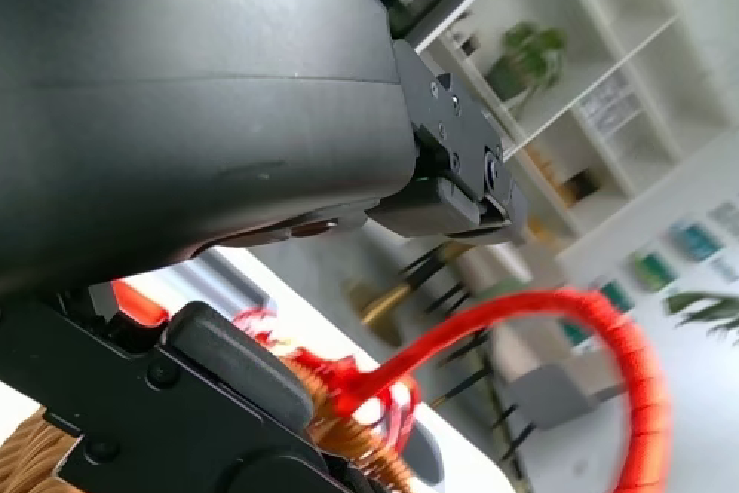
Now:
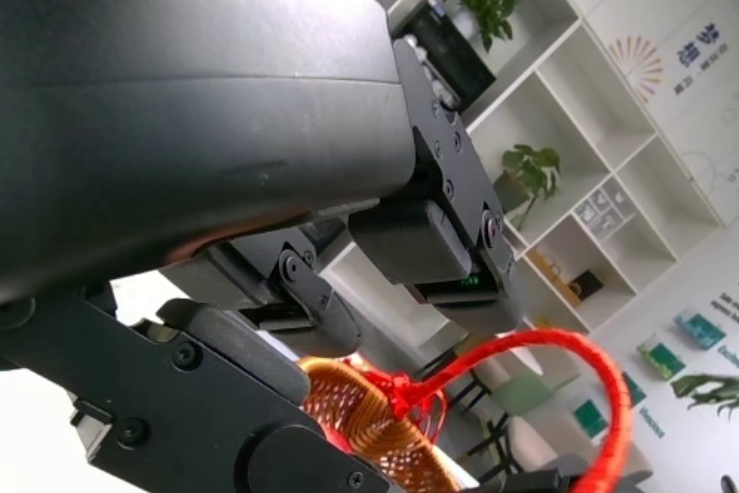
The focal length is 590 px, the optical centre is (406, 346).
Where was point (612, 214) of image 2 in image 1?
[616, 109]
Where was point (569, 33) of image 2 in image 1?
out of view
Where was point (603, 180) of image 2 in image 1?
[609, 70]
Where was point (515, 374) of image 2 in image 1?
[501, 279]
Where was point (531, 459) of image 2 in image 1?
[513, 367]
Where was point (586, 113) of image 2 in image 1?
out of view
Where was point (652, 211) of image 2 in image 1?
[659, 108]
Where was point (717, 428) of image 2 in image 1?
[703, 343]
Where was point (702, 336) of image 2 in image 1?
[698, 247]
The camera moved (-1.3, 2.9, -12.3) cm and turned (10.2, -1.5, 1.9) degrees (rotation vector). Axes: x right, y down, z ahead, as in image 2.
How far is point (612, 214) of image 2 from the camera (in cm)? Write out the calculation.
Match in image 1: (616, 109)
Lens distortion: small
Corrected for the turn = (616, 109) rotated by (-10.2, 1.5, -1.9) degrees = (616, 216)
Disparity in x = 616 - 612 = 4 px, too small to triangulate
Depth ≈ 362.0 cm
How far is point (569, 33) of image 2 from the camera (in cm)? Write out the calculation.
Match in image 1: out of view, so can't triangulate
Depth ≈ 297.5 cm
